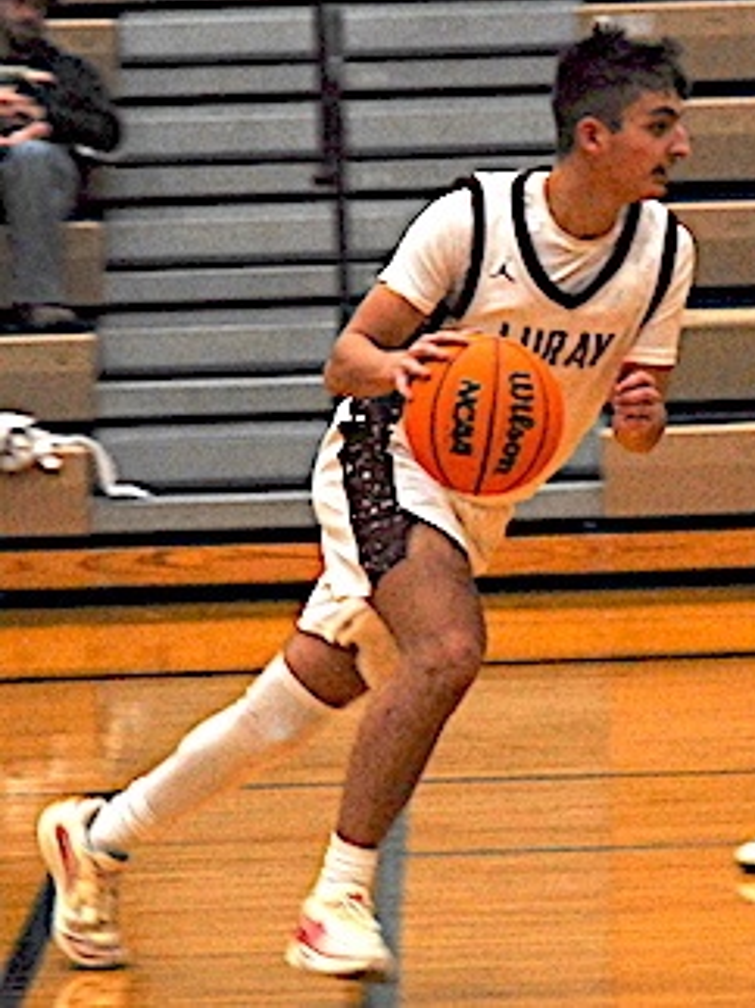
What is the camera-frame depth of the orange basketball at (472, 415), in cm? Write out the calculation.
Edges: (483, 334), (483, 499)
Actual size across the view ≈ 23.9 cm
Apparent size = 499 - 334 = 165 px
Focal length ≈ 4980 px
Depth = focal length × actual size / apparent size = 4980 × 23.9 / 165 = 721.3 cm
